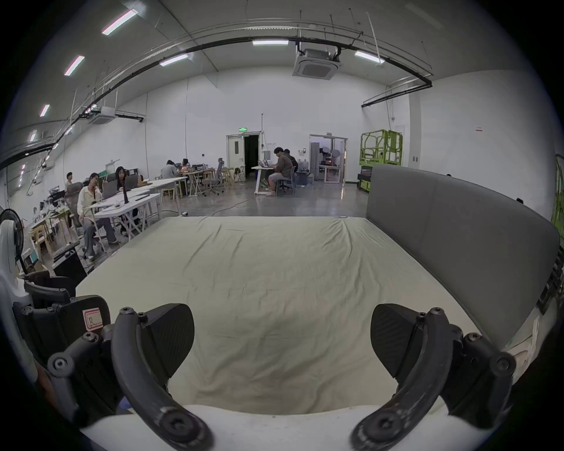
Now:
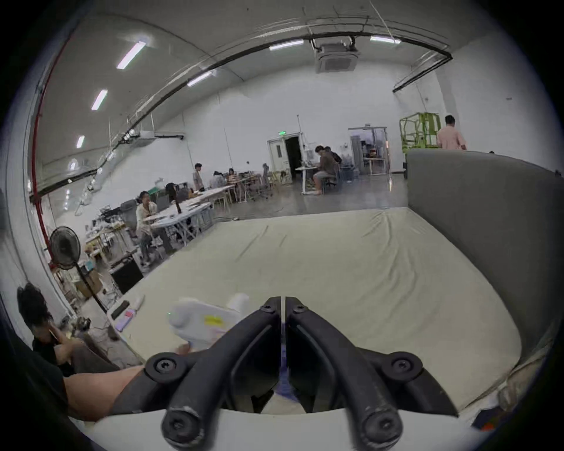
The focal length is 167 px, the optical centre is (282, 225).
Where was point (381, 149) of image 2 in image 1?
[338, 158]
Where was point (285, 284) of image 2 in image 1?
[244, 294]
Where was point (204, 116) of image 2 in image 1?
[168, 100]
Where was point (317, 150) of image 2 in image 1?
[276, 151]
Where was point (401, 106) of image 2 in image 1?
[367, 121]
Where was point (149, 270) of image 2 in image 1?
[91, 265]
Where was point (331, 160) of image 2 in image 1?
[288, 163]
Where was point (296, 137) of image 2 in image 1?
[256, 136]
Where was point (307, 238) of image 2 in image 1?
[264, 243]
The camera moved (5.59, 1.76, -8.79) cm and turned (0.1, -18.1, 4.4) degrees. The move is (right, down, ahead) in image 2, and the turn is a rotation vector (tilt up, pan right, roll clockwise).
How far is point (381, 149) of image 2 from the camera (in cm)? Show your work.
In image 1: (338, 158)
Lens distortion: too large to triangulate
Depth by eye ≈ 590.3 cm
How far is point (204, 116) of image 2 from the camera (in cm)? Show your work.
In image 1: (168, 100)
Lens distortion: too large to triangulate
Depth by eye ≈ 680.5 cm
